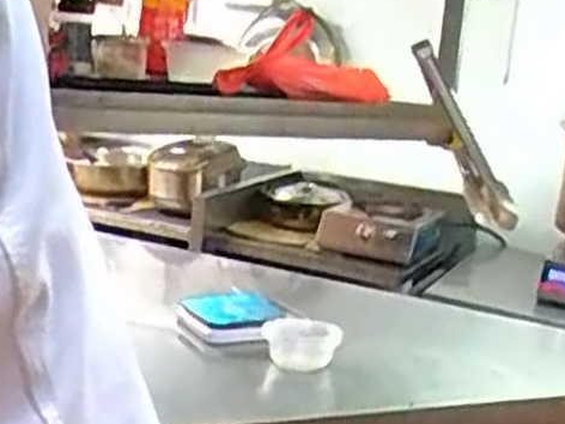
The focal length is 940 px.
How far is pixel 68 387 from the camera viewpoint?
9.71 inches

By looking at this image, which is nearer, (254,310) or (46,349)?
(46,349)

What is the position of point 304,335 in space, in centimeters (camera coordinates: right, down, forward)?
(3.3, 18.4, 139.5)

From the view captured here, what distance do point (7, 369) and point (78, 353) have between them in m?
0.02

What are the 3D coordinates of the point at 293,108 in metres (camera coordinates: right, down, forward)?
(0.016, -0.144, 1.304)

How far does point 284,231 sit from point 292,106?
161.8cm

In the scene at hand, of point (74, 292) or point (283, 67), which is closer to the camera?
point (74, 292)

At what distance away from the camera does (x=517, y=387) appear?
181.7cm

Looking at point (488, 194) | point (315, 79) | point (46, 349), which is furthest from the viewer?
point (488, 194)

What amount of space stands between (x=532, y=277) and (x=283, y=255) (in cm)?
71.1

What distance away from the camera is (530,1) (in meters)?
2.70

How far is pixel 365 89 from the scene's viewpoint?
1266 millimetres

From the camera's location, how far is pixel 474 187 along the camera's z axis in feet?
4.56

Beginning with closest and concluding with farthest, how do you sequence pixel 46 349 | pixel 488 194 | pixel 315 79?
1. pixel 46 349
2. pixel 315 79
3. pixel 488 194

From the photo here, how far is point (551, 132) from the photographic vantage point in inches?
105.01

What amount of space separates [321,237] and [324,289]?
43.1 centimetres

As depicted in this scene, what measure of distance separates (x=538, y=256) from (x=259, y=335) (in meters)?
1.58

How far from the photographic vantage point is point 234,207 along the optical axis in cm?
298.4

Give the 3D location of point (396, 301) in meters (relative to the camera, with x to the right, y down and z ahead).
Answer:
(0.261, 0.204, 2.160)

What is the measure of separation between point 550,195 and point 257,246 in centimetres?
87.2

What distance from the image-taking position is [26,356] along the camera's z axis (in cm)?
23.5

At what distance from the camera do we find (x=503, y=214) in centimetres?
135.0

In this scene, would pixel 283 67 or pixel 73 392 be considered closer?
pixel 73 392
